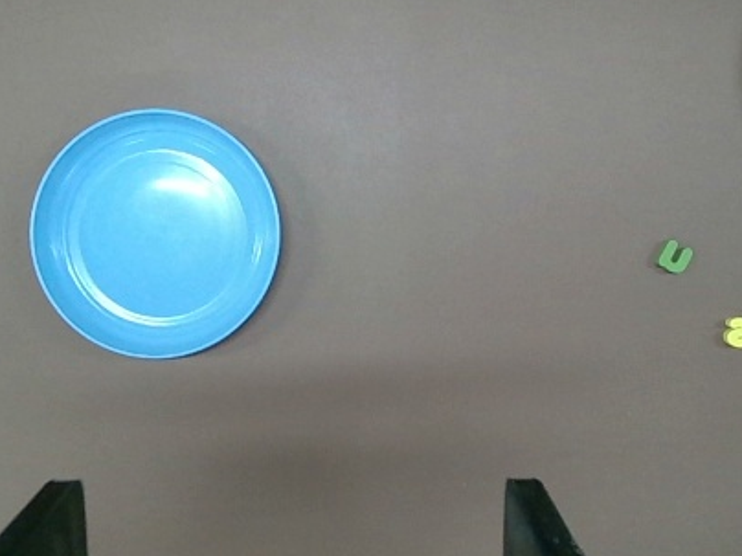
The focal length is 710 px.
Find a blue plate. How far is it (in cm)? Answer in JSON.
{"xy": [155, 222], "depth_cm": 57.7}
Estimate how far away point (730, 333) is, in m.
0.588
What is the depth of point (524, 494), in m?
0.140
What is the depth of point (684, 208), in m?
0.591
